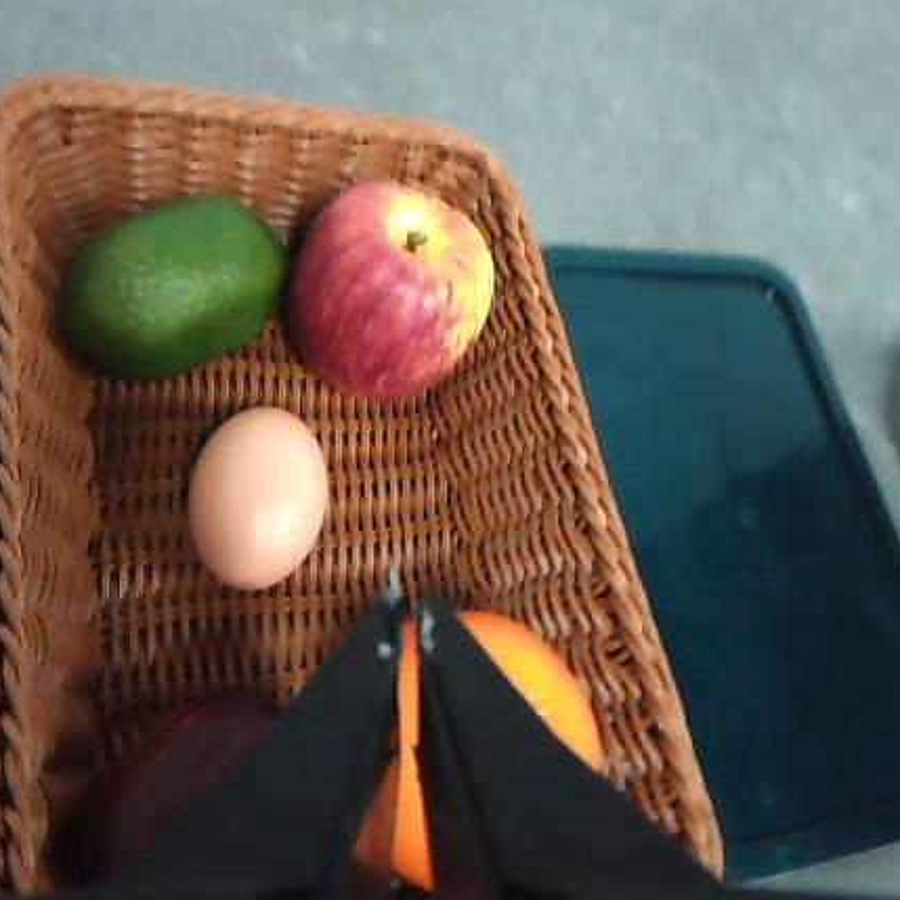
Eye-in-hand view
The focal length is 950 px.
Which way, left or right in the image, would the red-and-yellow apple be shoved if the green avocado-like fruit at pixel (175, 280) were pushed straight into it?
right
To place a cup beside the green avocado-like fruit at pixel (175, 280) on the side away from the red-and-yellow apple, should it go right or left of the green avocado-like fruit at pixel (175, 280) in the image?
left
